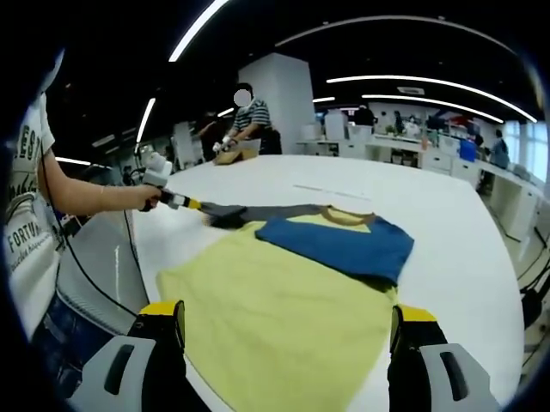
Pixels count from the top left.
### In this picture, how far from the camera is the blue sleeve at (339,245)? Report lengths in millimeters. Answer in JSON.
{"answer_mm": 321}

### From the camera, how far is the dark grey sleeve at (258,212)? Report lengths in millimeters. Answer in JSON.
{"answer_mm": 497}

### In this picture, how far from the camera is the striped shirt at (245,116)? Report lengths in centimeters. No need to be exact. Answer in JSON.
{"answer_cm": 164}

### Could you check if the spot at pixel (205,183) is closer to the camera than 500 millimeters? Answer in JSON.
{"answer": false}

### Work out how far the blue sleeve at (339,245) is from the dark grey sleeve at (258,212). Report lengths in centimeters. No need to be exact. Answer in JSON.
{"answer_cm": 26}

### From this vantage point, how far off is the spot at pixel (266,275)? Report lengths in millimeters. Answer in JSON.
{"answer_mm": 282}

